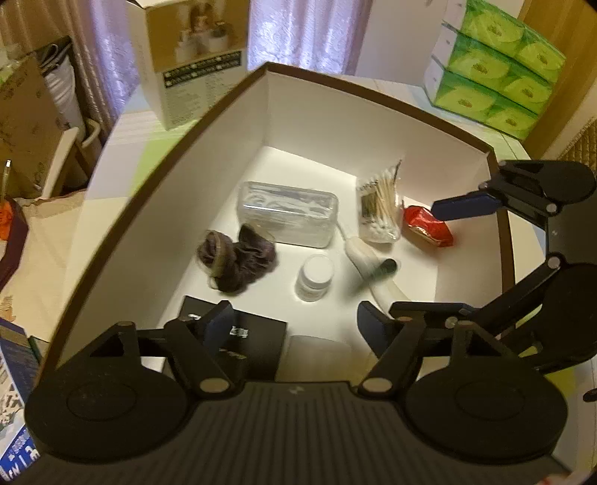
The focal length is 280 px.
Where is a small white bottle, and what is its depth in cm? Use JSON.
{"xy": [316, 273], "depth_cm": 21.2}
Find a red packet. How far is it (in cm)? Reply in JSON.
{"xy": [419, 219], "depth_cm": 26.3}
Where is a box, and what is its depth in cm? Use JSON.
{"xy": [189, 46], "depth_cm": 25.4}
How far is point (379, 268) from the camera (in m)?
0.26
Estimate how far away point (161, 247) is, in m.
0.19
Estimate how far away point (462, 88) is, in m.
0.41
